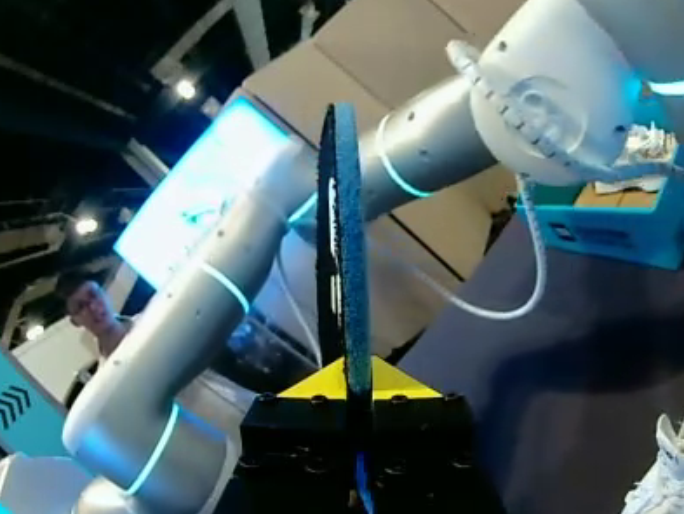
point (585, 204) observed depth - 0.71m
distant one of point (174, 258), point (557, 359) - point (174, 258)
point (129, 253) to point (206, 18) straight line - 4.01m
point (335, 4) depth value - 4.50m
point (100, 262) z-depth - 4.95m
